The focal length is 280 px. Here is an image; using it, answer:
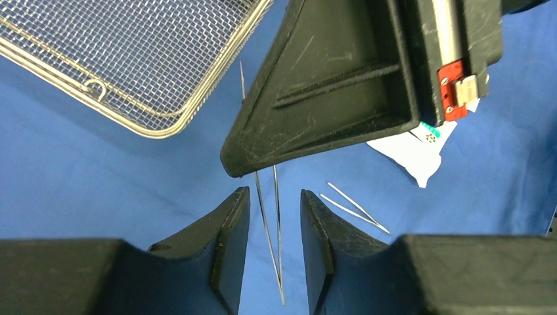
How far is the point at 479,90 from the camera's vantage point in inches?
3.55

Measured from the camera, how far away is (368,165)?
33.2 cm

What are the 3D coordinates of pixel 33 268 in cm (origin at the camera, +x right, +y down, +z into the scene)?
(-2.8, 1.2, 3.2)

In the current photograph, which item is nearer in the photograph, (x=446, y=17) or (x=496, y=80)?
(x=446, y=17)

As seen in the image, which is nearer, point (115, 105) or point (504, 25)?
point (115, 105)

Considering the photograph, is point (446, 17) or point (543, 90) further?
point (543, 90)

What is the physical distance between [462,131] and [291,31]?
345 mm

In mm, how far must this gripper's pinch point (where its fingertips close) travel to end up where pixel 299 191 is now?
169

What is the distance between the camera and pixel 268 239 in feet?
1.008

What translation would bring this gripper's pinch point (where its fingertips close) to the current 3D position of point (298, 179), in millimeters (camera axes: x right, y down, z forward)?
(25, 4, 165)

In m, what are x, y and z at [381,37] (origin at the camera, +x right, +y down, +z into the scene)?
(0.037, -0.043, 0.100)

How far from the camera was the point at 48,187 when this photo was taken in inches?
10.50

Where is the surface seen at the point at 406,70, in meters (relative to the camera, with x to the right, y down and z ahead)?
(0.044, -0.030, 0.096)

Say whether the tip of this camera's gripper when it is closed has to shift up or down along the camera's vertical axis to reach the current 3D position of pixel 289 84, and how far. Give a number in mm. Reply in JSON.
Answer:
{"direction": "up", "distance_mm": 47}

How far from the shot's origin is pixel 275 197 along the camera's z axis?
30.9 centimetres

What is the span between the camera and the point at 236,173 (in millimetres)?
124

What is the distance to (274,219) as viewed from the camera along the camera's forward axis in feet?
1.013

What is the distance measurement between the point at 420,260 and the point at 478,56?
3.22 inches

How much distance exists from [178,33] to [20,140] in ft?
0.591

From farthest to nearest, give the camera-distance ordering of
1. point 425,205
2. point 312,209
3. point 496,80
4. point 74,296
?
1. point 496,80
2. point 425,205
3. point 312,209
4. point 74,296

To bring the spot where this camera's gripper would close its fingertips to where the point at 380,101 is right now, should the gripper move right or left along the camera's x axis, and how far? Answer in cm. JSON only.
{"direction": "right", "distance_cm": 4.4}

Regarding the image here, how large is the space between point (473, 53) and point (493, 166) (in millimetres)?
361

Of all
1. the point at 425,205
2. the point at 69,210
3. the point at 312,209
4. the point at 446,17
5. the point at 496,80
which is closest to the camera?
the point at 446,17

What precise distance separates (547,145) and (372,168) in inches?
10.39

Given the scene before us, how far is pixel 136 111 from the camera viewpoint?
281 millimetres

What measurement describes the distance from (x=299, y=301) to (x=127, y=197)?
0.213 m

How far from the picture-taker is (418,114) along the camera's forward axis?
10.3cm
